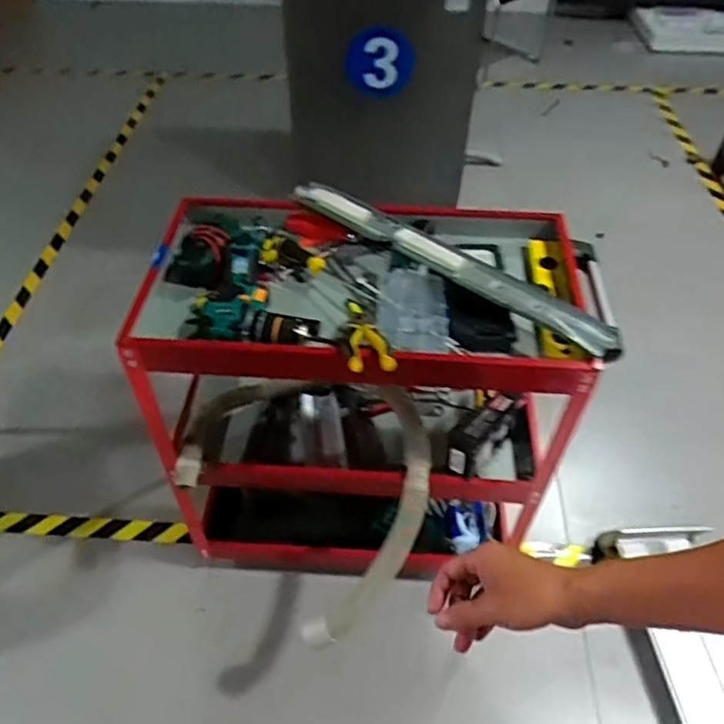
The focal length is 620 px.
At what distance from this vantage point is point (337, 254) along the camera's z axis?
1022 mm

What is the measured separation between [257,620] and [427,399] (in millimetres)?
575

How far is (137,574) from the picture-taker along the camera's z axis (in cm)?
130.2

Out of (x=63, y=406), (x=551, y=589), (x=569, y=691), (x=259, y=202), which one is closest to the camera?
(x=551, y=589)

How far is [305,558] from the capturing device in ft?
4.256

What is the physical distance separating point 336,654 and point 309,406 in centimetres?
50.5

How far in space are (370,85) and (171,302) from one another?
3.929 feet

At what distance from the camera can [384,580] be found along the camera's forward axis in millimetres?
1313

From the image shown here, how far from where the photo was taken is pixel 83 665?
46.50 inches

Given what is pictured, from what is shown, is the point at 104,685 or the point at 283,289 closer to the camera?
the point at 283,289

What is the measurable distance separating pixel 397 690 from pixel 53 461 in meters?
0.961

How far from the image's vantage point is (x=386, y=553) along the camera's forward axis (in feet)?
4.192

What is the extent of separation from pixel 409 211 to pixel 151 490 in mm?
940

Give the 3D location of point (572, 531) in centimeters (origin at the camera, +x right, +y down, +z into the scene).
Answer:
(46.7, 37.5, 137.6)

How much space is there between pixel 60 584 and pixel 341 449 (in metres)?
0.668

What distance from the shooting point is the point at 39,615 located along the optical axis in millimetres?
1226

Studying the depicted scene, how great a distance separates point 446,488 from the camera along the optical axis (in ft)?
3.391

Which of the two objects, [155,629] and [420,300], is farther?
[155,629]

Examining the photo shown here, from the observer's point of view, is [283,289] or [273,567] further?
[273,567]

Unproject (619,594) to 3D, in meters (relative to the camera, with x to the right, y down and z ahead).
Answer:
(0.181, 0.164, 0.437)

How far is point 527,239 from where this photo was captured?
1043 mm

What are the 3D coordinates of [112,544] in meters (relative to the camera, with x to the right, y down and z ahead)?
(-0.544, 0.399, 1.355)

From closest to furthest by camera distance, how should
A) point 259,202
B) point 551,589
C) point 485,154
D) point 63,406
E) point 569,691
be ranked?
point 551,589 → point 259,202 → point 569,691 → point 63,406 → point 485,154
